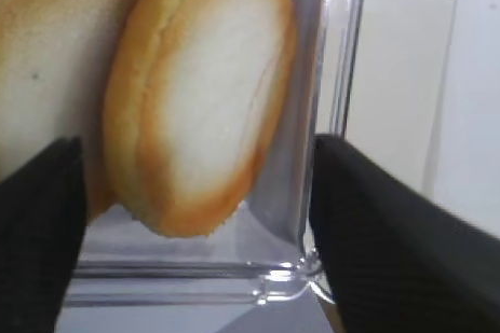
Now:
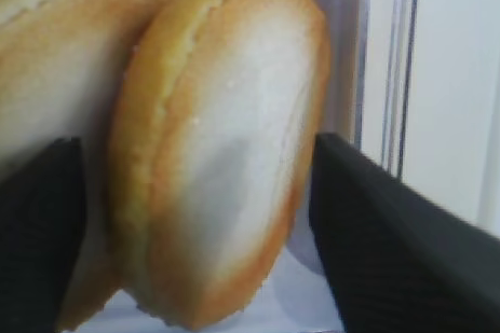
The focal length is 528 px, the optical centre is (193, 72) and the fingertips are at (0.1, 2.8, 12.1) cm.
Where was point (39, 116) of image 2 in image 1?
[60, 41]
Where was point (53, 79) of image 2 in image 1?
[73, 13]
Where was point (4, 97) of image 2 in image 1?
[36, 18]
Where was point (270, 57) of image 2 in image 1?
[245, 22]
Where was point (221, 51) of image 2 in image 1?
[206, 4]
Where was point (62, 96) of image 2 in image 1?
[78, 28]
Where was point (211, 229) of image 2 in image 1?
[187, 149]
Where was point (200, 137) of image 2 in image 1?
[184, 70]
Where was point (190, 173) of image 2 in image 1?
[174, 96]
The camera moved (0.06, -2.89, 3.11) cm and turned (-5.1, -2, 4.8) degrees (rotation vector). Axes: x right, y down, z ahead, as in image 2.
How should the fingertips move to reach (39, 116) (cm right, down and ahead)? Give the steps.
In image 1: (60, 41)
Lens distortion: small
Corrected for the turn = (60, 41) rotated by (5.1, 2, -4.8) degrees = (74, 4)
Shift in y = 4 - 116 = -112 px
Pixels from centre = 4 - 72 = -68 px
Depth = (focal length · move down - pixels from centre · move ahead) / shift = (528 · (-2.89) - (-68) · 3.11) / (-112) = (-1525.92 - (-211.48)) / (-112) = -1314.44 / (-112) = 11.7 cm
Right of the camera = (x - centre x) · depth / focal length = (39 - 193) · 11.7 / 528 = -3.4 cm
Down from the camera = (y - centre y) · depth / focal length = (116 - 72) · 11.7 / 528 = 1.0 cm
From the fingertips = (right, down, depth) - fingertips = (-3.4, 1.0, 11.7) - (0.1, 2.8, 12.1) = (-3.5, -1.8, -0.4) cm
Would closing now pinch that exact spot? no
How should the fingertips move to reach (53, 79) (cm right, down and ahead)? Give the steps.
In image 1: (73, 13)
Lens distortion: small
Corrected for the turn = (73, 13) rotated by (5.1, 2, -4.8) degrees = (84, -25)
Shift in y = -25 - 79 = -104 px
Pixels from centre = -25 - 72 = -97 px
Depth = (focal length · move down - pixels from centre · move ahead) / shift = (528 · (-2.89) - (-97) · 3.11) / (-104) = (-1525.92 - (-301.67)) / (-104) = -1224.25 / (-104) = 11.8 cm
Right of the camera = (x - centre x) · depth / focal length = (53 - 193) · 11.8 / 528 = -3.1 cm
Down from the camera = (y - centre y) · depth / focal length = (79 - 72) · 11.8 / 528 = 0.2 cm
From the fingertips = (right, down, depth) - fingertips = (-3.1, 0.2, 11.8) - (0.1, 2.8, 12.1) = (-3.2, -2.6, -0.3) cm
Would closing now pinch that exact spot? no
